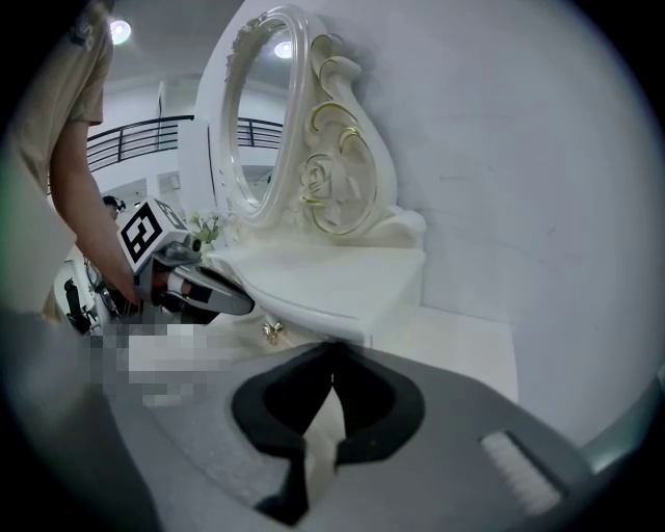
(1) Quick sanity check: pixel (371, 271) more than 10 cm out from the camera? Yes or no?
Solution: Yes.
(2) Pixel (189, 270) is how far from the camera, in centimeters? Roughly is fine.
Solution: 15 cm or so.
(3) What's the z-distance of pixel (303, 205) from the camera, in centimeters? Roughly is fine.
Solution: Around 25 cm.
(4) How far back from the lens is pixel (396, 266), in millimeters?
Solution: 131 mm from the camera.
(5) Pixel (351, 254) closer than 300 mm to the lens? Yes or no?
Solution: Yes.
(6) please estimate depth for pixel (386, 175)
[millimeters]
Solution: Roughly 151 mm.
